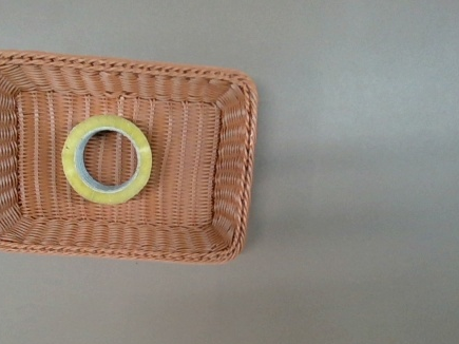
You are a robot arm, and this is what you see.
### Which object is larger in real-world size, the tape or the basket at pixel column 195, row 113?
the basket

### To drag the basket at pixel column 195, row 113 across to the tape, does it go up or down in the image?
down

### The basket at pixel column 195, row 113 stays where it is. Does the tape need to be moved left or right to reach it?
right

